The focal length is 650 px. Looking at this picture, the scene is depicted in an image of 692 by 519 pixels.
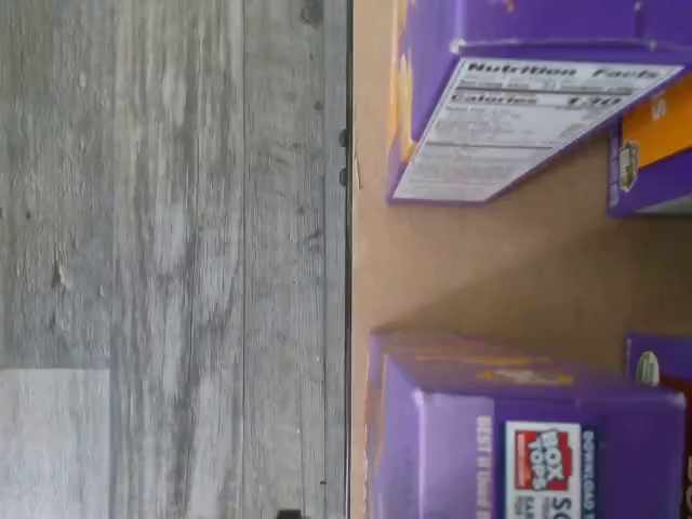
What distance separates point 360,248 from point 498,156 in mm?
124

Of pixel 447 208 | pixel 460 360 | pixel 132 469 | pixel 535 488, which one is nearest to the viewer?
pixel 535 488

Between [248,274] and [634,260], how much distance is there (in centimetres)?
20.7

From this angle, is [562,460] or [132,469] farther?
[132,469]

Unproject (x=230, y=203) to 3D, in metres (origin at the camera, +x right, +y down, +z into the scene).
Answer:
(-0.073, -0.039, 0.381)

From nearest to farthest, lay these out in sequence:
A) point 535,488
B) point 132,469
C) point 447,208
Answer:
point 535,488 < point 447,208 < point 132,469

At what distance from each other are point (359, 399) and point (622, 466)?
0.205 metres

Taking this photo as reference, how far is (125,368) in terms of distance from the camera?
37.6cm

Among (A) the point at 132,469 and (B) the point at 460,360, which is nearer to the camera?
(B) the point at 460,360

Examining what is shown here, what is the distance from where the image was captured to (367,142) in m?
0.316

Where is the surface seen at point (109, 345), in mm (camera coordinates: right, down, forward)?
(-141, 43, 376)

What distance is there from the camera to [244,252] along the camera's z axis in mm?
380

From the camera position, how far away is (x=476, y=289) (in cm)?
31.3

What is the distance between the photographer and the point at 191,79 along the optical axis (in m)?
0.383

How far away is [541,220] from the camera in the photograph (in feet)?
1.029

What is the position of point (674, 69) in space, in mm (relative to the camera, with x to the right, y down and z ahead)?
(59, -37, 121)

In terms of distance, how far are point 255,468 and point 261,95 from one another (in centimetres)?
21.6

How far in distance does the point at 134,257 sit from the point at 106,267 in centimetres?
1.7

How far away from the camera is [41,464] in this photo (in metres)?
0.373

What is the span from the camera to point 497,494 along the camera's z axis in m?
0.110

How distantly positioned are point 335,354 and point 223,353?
0.065 metres

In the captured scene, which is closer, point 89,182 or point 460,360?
point 460,360

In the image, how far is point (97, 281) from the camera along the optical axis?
0.377 metres
